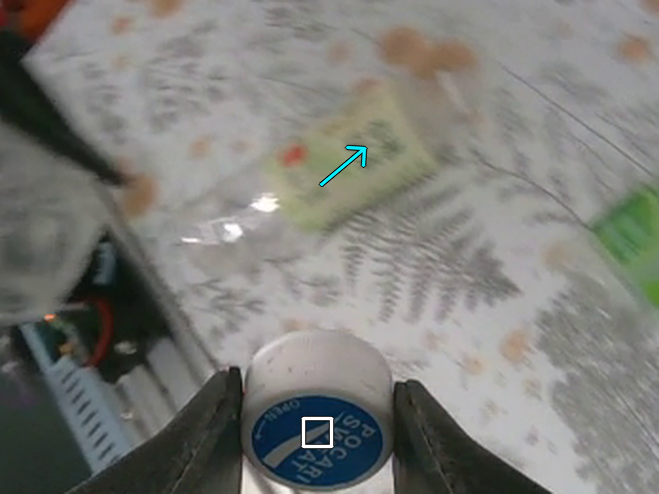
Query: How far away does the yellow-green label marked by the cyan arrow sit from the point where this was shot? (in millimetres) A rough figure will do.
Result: 454
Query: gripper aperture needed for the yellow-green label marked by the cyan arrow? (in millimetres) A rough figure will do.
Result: 63
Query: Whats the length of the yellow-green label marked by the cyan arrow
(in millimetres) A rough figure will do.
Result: 99
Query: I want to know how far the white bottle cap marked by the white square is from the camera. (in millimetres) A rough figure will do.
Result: 138
